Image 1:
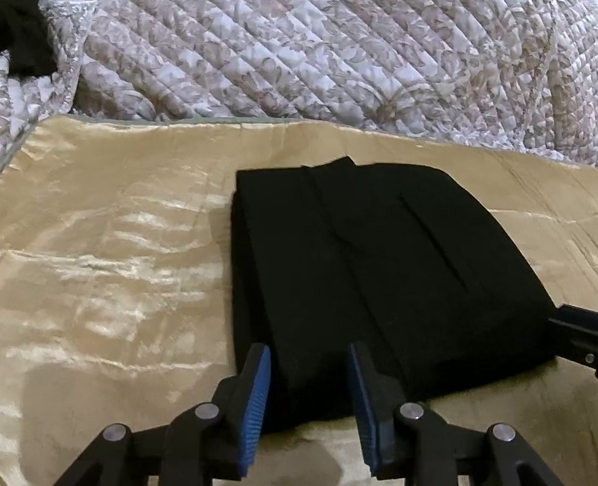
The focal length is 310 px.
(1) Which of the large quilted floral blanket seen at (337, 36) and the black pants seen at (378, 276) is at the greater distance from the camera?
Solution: large quilted floral blanket
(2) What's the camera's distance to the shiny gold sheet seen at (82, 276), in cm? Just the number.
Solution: 18.1
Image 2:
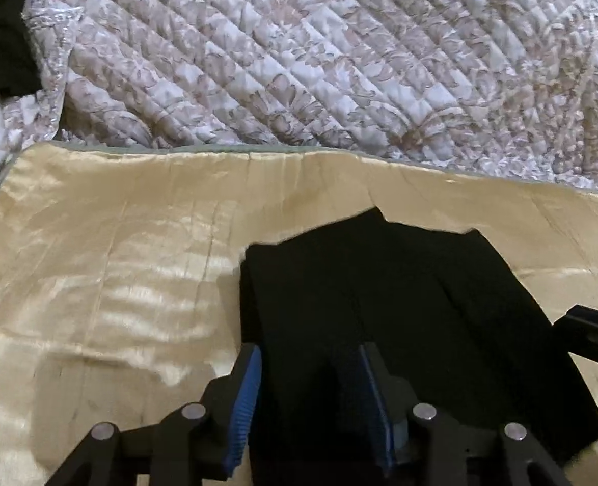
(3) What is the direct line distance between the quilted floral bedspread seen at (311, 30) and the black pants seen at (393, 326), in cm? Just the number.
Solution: 33.2
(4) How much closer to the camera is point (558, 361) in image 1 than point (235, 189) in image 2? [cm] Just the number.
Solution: 14.6
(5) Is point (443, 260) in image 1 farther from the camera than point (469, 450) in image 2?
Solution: Yes.
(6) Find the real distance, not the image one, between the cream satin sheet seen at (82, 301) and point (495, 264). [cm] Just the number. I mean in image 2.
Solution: 30.4
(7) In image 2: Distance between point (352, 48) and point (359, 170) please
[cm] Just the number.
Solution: 15.6
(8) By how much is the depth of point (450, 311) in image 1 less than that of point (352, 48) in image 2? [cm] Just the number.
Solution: 16.8
